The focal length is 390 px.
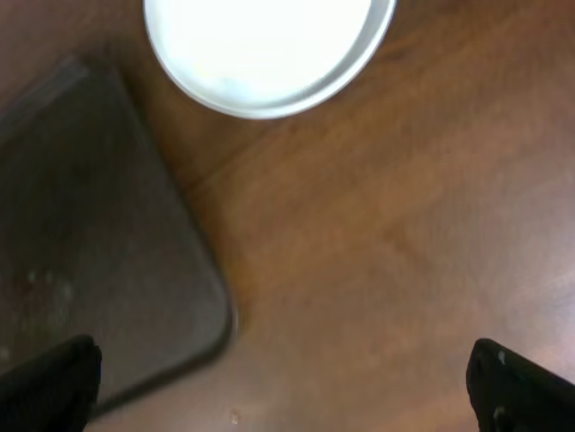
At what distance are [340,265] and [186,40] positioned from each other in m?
0.215

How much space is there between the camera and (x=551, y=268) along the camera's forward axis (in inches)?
10.02

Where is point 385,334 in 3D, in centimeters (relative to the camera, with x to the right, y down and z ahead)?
(7.1, 8.6, 28.5)

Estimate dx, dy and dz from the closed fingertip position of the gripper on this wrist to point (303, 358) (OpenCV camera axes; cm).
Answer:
(1.4, 7.6, 20.8)

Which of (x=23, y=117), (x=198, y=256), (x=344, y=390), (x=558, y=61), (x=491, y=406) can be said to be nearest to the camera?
(x=491, y=406)

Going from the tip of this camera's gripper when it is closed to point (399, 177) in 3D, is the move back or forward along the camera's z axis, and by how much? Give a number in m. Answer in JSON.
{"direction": "forward", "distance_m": 0.186}

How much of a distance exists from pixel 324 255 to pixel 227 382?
0.136 meters

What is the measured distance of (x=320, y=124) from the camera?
297mm

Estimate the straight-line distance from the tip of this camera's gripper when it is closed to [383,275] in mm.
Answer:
203

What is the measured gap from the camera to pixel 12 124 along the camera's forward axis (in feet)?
1.246

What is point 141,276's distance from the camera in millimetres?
343

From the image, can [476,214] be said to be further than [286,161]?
No

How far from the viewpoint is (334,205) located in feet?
0.965

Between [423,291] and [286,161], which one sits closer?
[423,291]

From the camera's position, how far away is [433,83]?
27.3 cm

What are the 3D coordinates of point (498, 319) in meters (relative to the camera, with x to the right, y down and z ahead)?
(0.143, 0.070, 0.264)

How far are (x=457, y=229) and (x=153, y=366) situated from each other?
0.275 meters

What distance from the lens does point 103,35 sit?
1.156 feet

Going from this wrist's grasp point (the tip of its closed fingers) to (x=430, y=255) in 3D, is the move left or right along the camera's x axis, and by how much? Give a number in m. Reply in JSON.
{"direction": "right", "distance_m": 0.103}

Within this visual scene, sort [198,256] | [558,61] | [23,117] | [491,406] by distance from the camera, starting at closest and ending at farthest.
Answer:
[491,406]
[558,61]
[198,256]
[23,117]

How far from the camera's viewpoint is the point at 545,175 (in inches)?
10.02

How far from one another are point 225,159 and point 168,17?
119 millimetres

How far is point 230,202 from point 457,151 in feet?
0.571

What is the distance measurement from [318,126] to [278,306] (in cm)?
14.3

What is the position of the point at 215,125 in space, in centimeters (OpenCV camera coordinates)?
(-6.0, -7.5, 32.1)

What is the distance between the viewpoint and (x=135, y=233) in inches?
13.51
